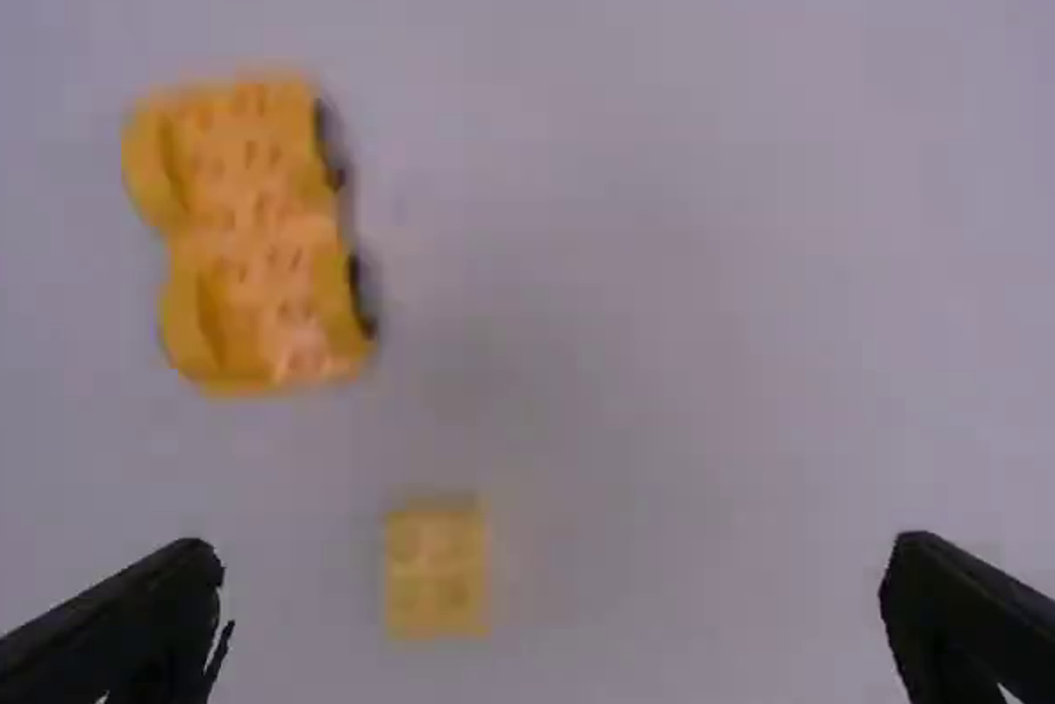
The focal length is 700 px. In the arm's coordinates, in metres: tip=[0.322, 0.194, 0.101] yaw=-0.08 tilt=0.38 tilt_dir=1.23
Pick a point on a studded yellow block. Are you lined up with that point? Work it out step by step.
Studded yellow block: pixel (435, 589)
Spot straight below the gripper: (512, 389)
Offset right in the picture ≈ -0.025 m
Offset up in the picture ≈ -0.059 m
Picture right, in the arm's axes = (cos(yaw), sin(yaw)) = (cos(-0.08), sin(-0.08)) = (0.997, -0.080)
Picture up, in the arm's axes = (-sin(yaw), cos(yaw)) = (0.080, 0.997)
Move = offset right × picture right + offset up × picture up = -0.025 × (0.997, -0.080) + (-0.059) × (0.080, 0.997) = (-0.030, -0.057) m
New position = tip + move = (0.322, 0.194) + (-0.030, -0.057) = (0.292, 0.137) m
Length of the move = √((-0.030)² + (-0.057)²) = 0.064 m
Lined up (within 0.02 m)? 0.064 ≥ 0.02, so no
